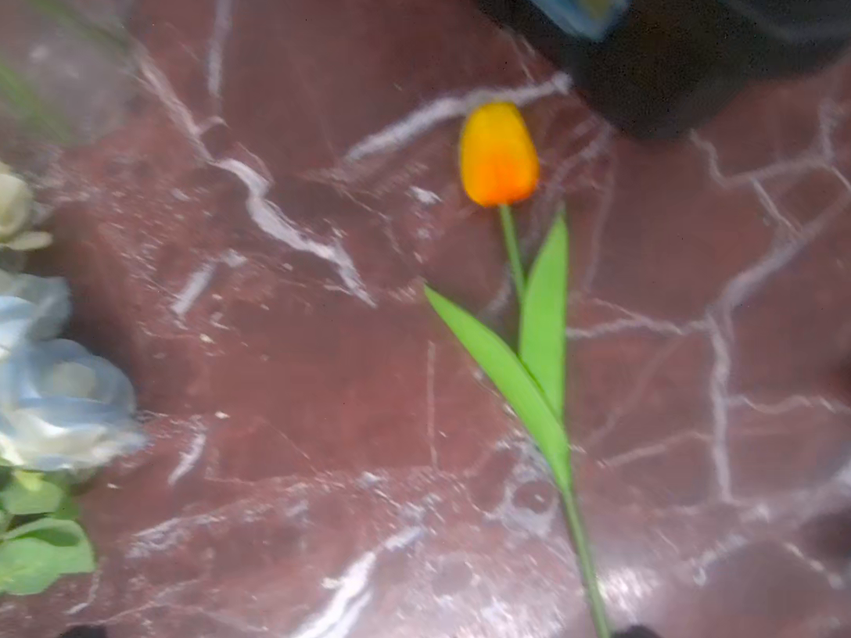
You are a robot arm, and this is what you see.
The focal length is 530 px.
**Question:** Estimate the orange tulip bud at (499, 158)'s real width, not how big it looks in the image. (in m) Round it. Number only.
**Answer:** 0.03

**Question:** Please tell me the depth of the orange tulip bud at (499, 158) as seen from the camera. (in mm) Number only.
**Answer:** 242

